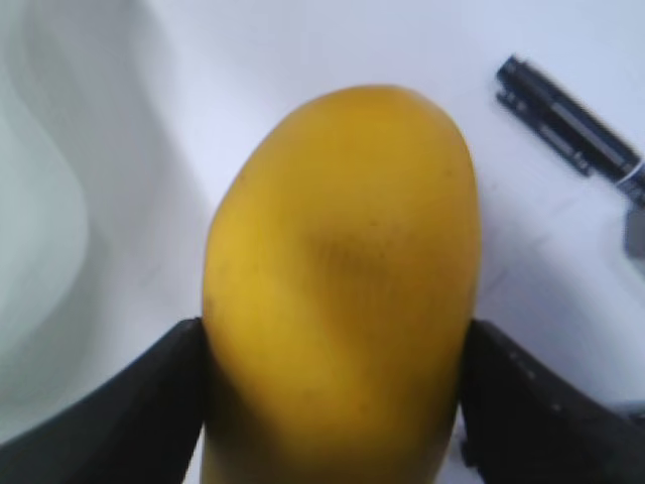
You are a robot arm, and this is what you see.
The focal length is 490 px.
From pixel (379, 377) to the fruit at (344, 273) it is 1.9 cm.
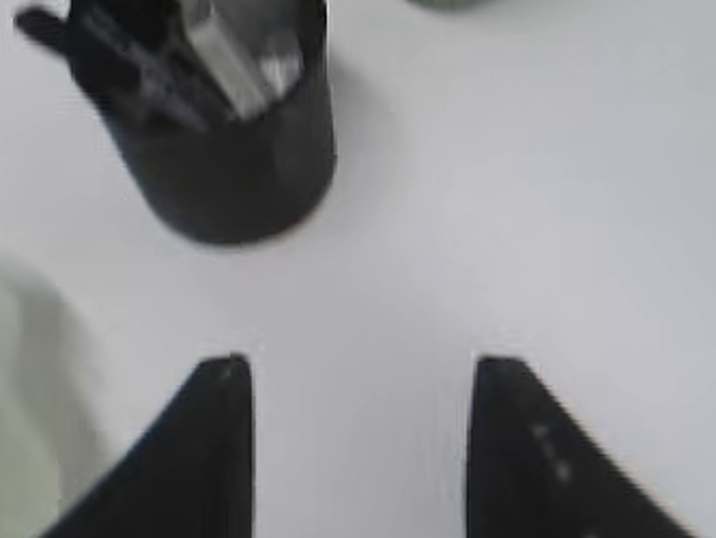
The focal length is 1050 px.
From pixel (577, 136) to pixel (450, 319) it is 9.1 cm.
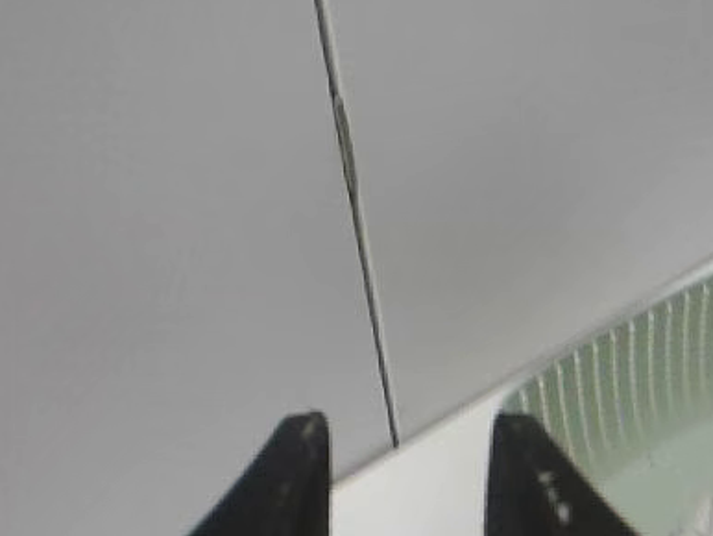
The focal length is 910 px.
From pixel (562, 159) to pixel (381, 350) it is 13.3 cm.
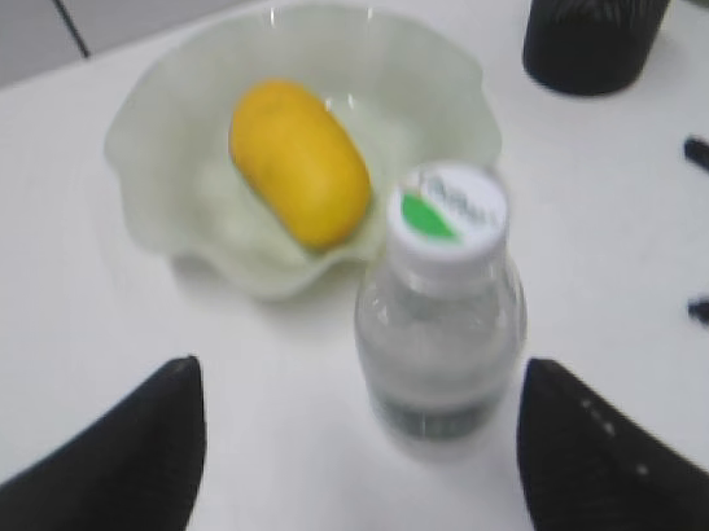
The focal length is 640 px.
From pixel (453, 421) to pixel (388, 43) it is 24.6 cm.
